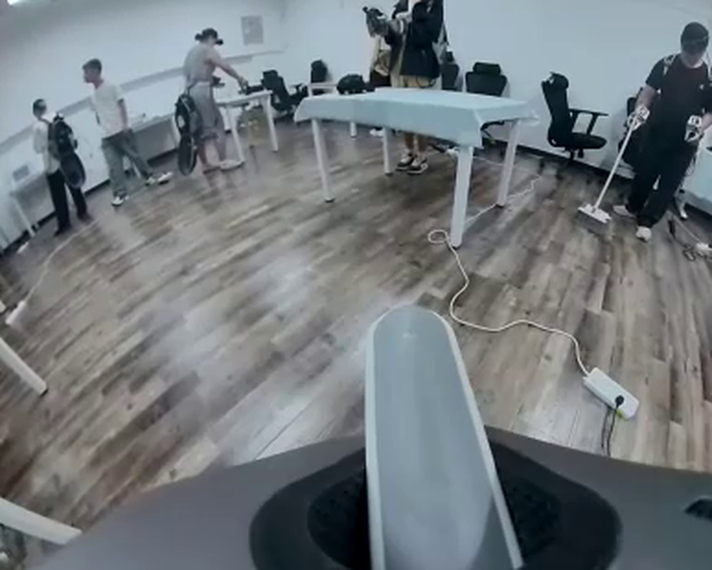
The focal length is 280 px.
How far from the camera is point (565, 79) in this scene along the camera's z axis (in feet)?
6.55

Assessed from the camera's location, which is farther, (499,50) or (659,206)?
(499,50)

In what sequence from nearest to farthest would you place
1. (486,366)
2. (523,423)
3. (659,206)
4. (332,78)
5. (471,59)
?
(523,423) < (486,366) < (659,206) < (471,59) < (332,78)

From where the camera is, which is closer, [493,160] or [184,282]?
[184,282]

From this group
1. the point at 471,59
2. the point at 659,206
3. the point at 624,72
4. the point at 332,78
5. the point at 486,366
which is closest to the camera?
the point at 486,366

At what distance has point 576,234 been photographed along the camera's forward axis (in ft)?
4.87

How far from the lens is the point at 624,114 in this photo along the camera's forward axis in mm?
1824

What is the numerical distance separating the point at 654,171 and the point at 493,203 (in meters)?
1.33

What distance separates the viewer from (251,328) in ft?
4.05

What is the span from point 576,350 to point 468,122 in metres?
1.08

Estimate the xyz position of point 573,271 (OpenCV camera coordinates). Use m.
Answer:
(1.184, -0.085, 1.231)

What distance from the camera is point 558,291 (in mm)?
1137

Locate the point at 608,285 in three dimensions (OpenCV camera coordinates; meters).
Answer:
(1.336, -0.002, 1.102)

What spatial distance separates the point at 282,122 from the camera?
5.32 metres

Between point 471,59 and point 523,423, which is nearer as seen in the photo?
point 523,423

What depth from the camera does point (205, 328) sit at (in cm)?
127.0

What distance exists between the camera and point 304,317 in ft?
4.07

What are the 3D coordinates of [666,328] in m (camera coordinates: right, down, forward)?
(1.510, 0.217, 0.826)

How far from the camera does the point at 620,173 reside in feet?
7.02

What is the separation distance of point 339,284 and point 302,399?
1.979 ft

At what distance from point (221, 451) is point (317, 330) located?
574 millimetres

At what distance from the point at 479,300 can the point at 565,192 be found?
1811mm

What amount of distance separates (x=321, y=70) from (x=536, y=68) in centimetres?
363.3
